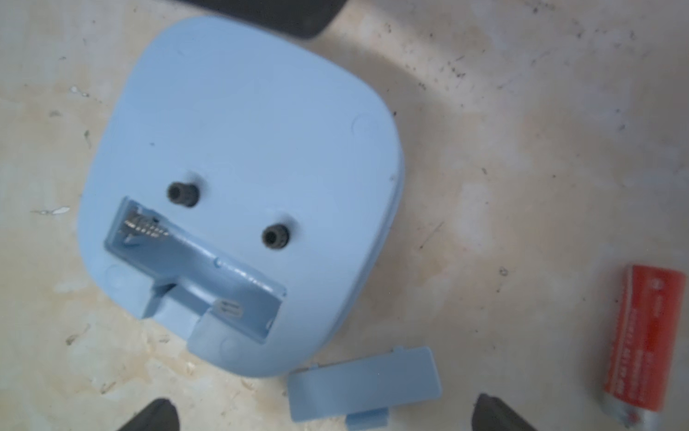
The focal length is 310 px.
From the lens, the face-down alarm at (240, 123) is about 8.7 centimeters away.
The distance from the camera to the table at (561, 76) is 11.6 centimeters.
The distance from the camera to the spot at (321, 116) comes out to 8.6 centimeters.
The spot at (554, 41) is at a depth of 11.7 centimeters.
Depth-wise, of the spot at (450, 57) and the spot at (121, 244), the nearer is the spot at (121, 244).
Relative to the camera, the spot at (374, 171) sits at a depth of 8.4 centimeters.
The distance between the lens and the spot at (13, 224) is 13.6 centimeters.
From where the picture was taken, the spot at (106, 228) is about 9.0 centimeters away.
